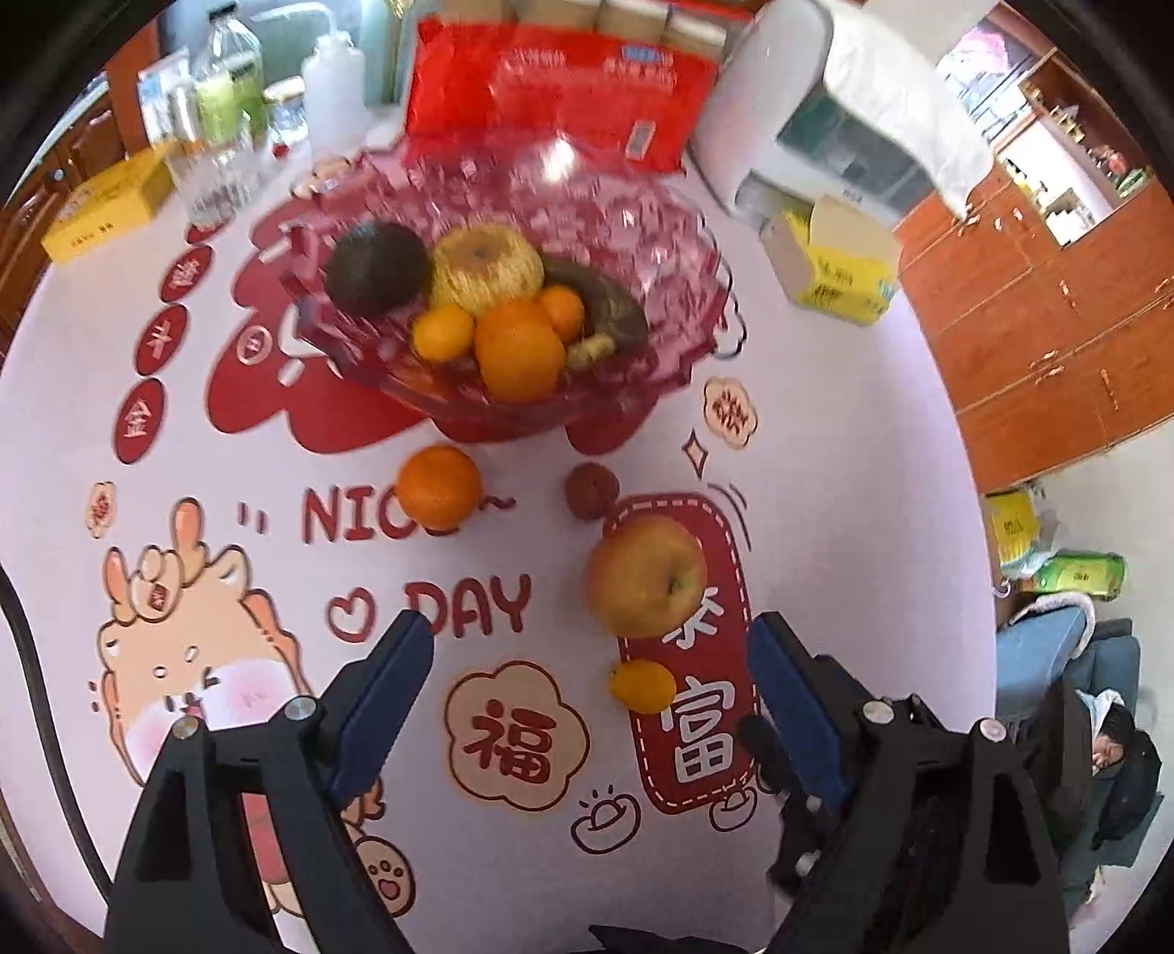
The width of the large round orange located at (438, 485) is 4.2 cm.
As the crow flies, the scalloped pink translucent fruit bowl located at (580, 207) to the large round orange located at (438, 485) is 25.1 cm.
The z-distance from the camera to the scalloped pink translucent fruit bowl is 30.4 cm.
